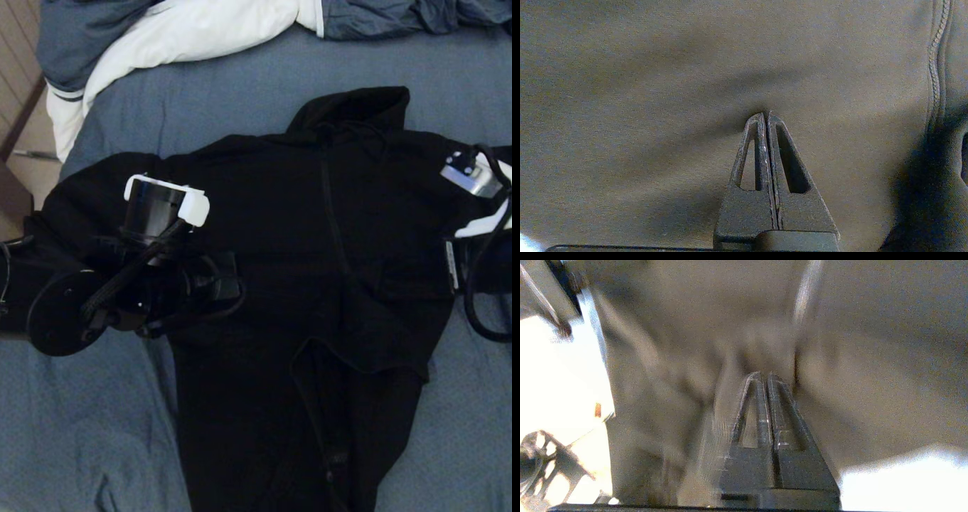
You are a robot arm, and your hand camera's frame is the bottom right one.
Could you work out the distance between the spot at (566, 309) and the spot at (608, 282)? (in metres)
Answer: 0.092
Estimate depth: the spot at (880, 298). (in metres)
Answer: 0.153
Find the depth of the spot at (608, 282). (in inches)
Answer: 10.3
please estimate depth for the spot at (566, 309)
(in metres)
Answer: 0.189
